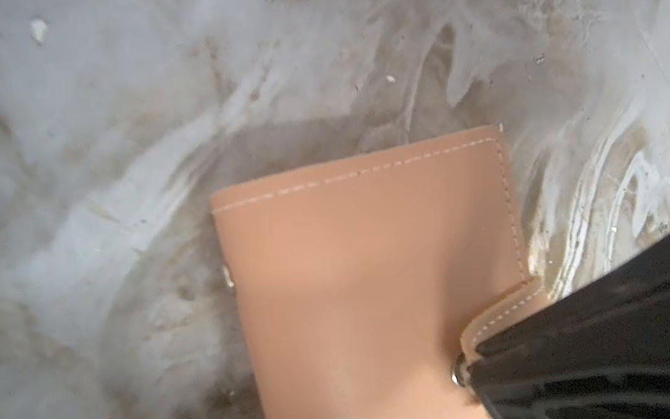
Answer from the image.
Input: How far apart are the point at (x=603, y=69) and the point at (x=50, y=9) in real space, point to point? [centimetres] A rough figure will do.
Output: 16
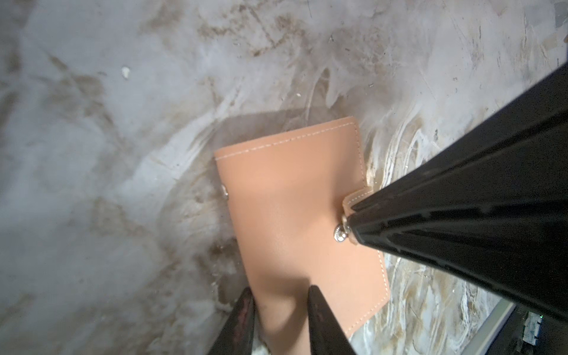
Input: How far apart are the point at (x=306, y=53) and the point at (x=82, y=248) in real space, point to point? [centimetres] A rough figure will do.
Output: 13
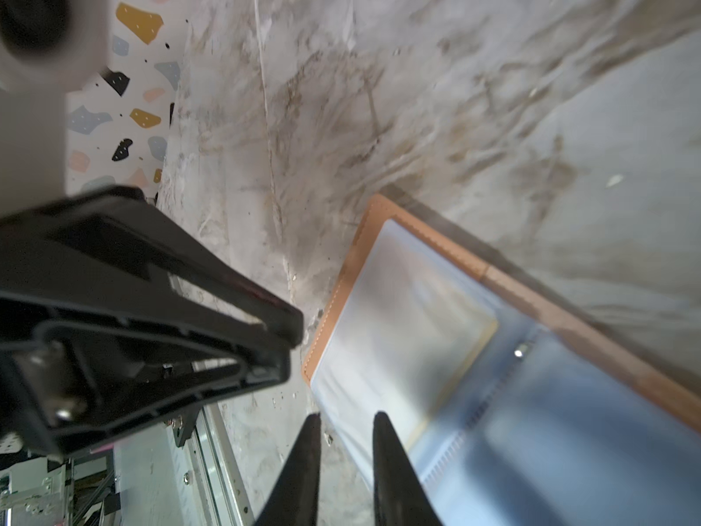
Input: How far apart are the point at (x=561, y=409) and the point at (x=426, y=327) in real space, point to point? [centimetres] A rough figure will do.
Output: 4
